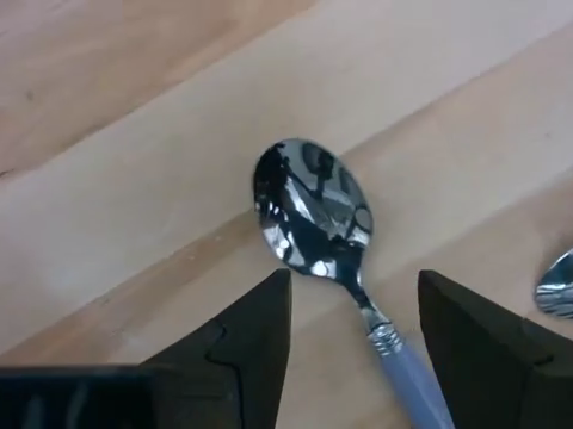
> How far is pixel <285, 265> from me, looking through this camera (cm)? Tell me briefly.
That's 13 cm.
> What's the depth of pixel <215, 237> in this frame (cm)? Tell me briefly.
Close to 13 cm.
> So how far away from us is pixel <479, 43> in this picture (cm)? Tell me briefly.
About 12 cm.
> How far off is pixel <239, 119> from whoever took this picture (cm)? Tell me briefly.
Looks like 12 cm.
> From the camera, how far is pixel <349, 267> (cm)? Tell me briefly.
13 cm or so.
> Depth to pixel <257, 74>, please. I need it in cm. Tell me briefly.
The camera is 12 cm from pixel <257, 74>.
